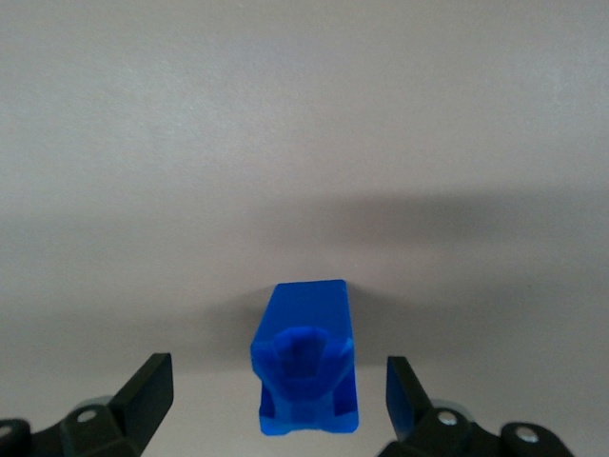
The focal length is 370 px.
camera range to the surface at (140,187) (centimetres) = 23.0
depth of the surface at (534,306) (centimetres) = 23.0
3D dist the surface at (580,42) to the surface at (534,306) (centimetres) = 15.5
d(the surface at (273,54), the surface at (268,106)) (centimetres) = 2.9
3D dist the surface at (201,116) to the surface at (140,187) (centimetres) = 5.9
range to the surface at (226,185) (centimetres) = 22.7
